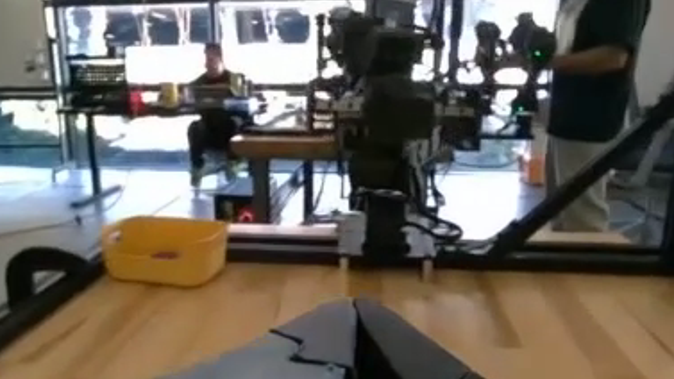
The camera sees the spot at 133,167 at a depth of 443 centimetres.
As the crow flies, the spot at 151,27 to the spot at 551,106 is 310 centimetres.
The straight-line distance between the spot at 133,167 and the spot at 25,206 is 83 centimetres.
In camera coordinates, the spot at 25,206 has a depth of 413 centimetres.
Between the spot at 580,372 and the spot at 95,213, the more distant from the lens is the spot at 95,213.
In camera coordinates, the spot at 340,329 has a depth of 9 centimetres.
